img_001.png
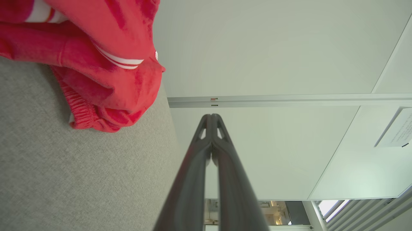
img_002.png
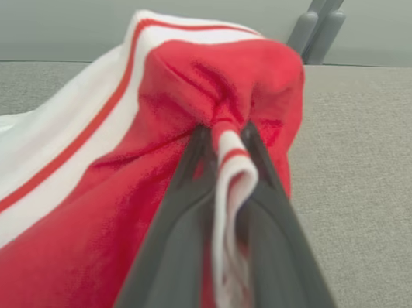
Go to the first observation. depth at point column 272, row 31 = 23.4 inches
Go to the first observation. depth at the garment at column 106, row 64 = 5.3 inches
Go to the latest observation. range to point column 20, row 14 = 24.5 inches
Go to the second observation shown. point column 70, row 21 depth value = 25.7 inches
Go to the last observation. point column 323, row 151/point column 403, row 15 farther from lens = Point column 403, row 15
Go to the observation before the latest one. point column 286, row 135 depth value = 34.7 inches
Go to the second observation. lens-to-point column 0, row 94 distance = 14.7 inches
